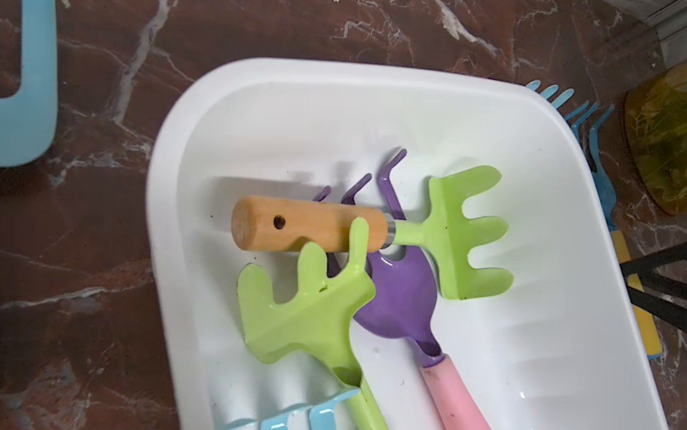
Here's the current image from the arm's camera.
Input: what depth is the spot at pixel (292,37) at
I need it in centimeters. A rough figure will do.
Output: 26 centimeters
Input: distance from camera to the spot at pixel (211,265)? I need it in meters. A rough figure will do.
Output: 0.18 meters
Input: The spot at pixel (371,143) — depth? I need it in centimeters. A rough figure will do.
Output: 22 centimeters
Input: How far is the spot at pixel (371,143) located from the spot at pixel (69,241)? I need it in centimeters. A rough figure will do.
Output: 15 centimeters
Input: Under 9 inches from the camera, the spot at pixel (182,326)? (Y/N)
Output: Y
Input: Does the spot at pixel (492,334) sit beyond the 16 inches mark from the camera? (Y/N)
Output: N
